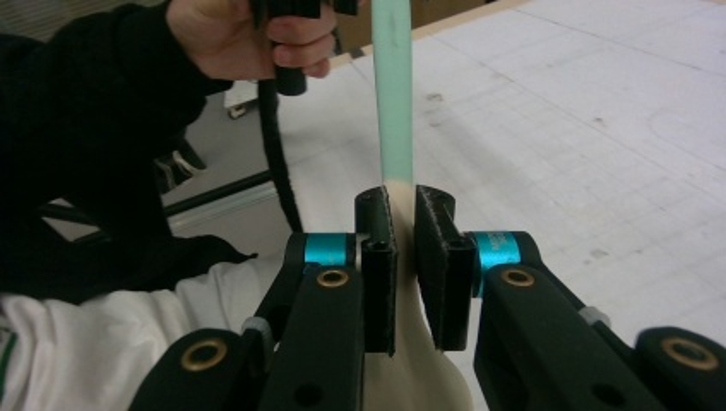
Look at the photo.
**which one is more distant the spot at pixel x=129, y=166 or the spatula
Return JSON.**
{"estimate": "spot at pixel x=129, y=166"}

